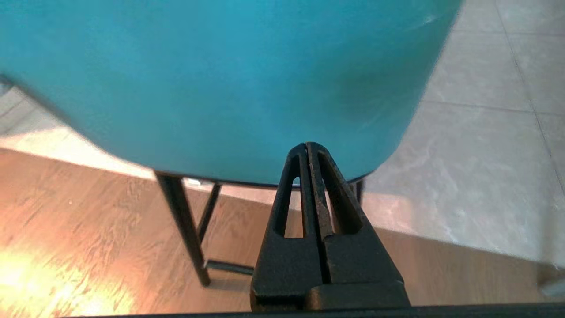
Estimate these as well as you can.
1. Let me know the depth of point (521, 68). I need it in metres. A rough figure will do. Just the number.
1.24
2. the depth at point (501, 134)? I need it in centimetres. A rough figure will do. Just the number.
102
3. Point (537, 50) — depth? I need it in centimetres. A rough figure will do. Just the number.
131
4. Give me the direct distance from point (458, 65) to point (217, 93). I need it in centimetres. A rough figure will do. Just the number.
142
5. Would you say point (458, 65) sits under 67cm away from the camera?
no
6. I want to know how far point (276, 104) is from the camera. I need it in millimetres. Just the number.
218
